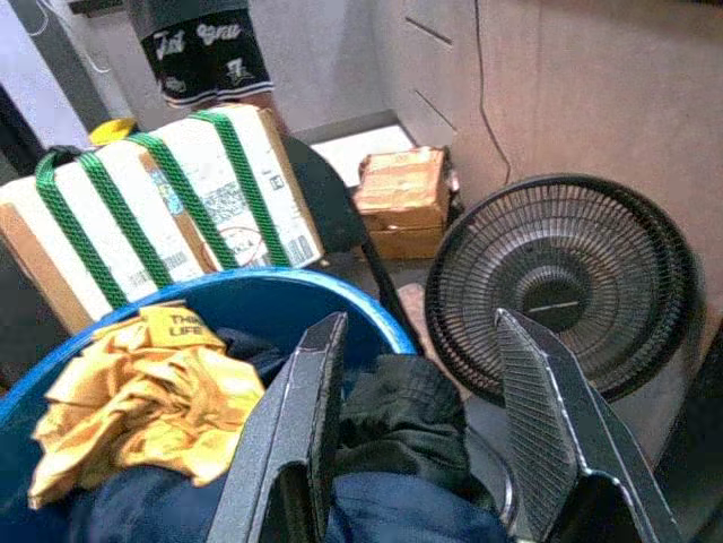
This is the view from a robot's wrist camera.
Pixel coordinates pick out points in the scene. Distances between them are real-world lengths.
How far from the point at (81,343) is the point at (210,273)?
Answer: 119mm.
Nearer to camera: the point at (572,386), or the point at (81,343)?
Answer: The point at (572,386).
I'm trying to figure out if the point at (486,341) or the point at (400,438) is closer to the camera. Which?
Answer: The point at (400,438).
